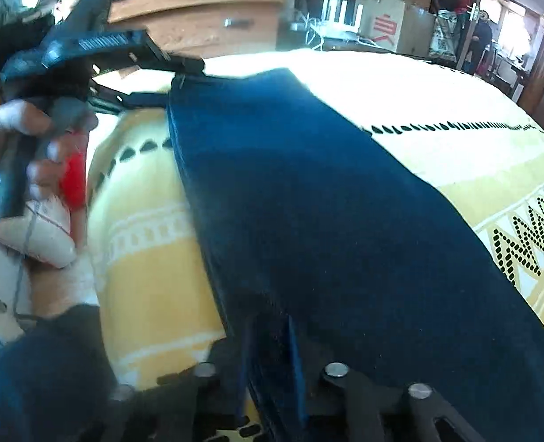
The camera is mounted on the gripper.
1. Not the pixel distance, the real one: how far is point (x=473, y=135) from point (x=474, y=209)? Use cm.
roughly 21.9 cm
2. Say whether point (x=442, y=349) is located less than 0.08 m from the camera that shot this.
no
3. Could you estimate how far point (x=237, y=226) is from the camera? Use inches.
roughly 6.2 in
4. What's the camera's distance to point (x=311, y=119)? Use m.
roughly 0.248 m
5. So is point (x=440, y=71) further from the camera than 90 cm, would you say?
no
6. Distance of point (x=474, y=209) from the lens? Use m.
roughly 0.218 m
